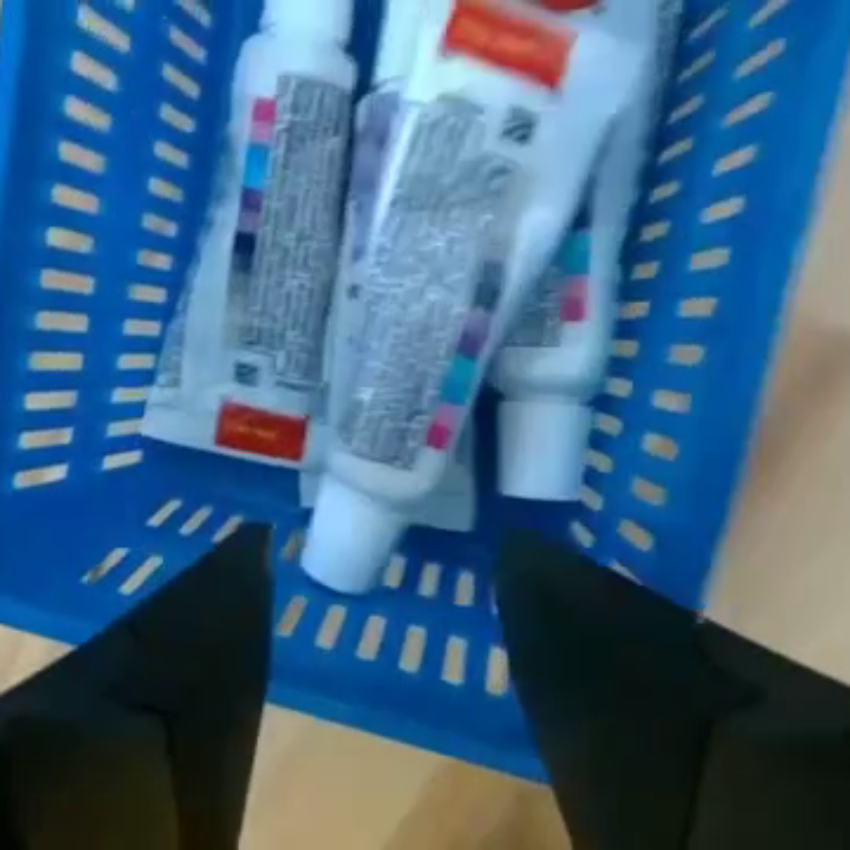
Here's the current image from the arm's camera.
The white tube located at 520,83 lies roughly 7.6 cm from the fingertips.
